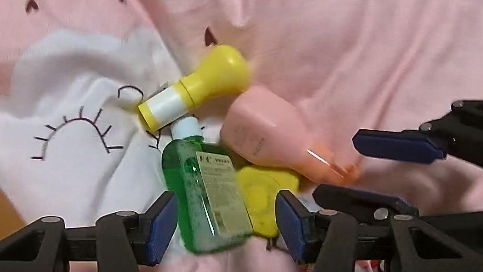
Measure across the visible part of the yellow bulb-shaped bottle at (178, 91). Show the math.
True size ≈ 8.3 cm
Endpoints: (137, 110), (246, 61)
Apparent size = √((246 − 137)² + (110 − 61)²) = 120 px
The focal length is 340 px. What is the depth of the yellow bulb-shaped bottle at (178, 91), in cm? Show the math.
Distance from the camera = focal length × true size ÷ apparent size = 340 × 8.3 ÷ 120 = 23.5 cm
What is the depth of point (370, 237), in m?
0.09
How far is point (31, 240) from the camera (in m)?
0.08
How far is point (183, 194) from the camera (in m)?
0.21
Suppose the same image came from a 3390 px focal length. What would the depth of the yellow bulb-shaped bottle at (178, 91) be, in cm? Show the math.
Distance from the camera = focal length × true size ÷ apparent size = 3390 × 8.3 ÷ 120 = 234.5 cm
